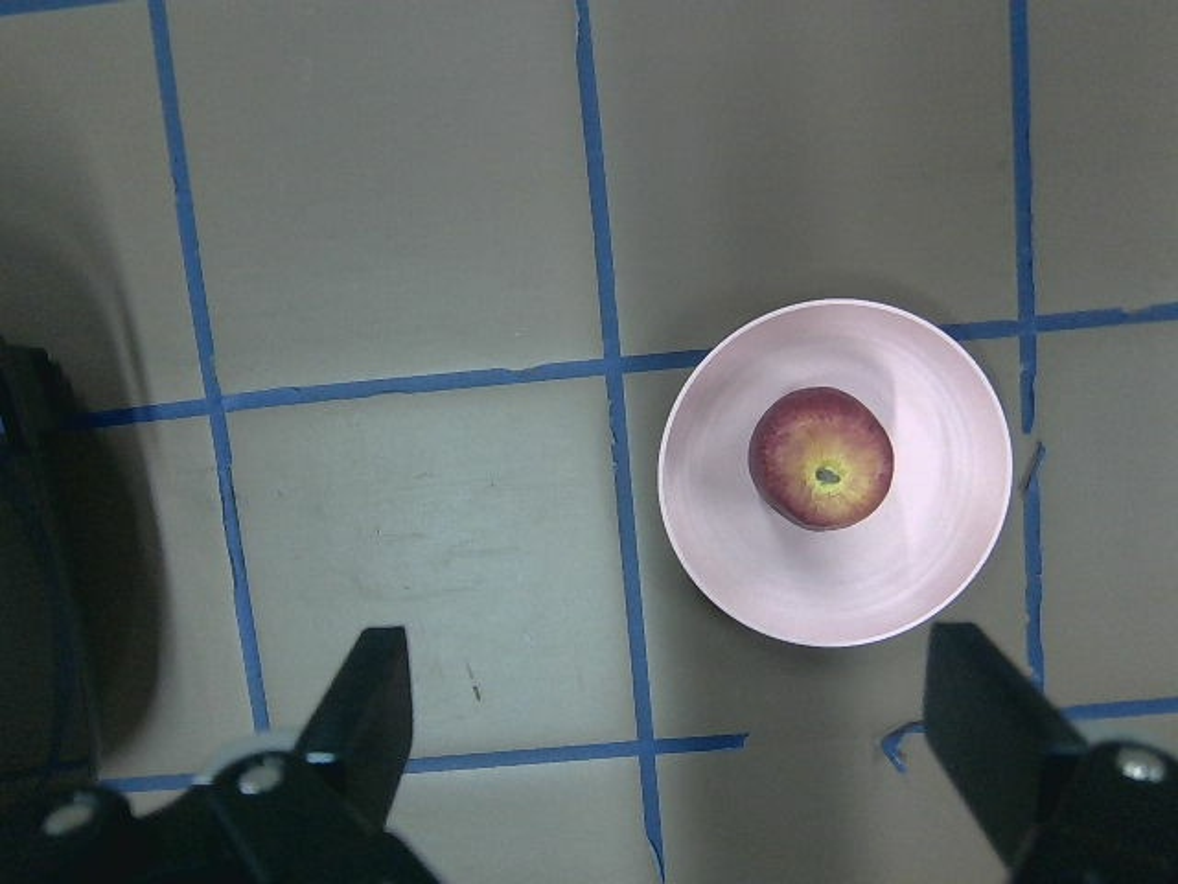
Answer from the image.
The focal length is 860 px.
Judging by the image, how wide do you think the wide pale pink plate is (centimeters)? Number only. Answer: 19.8
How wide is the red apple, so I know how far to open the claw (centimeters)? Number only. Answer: 7.4
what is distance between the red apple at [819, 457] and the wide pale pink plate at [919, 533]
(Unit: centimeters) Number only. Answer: 11.3
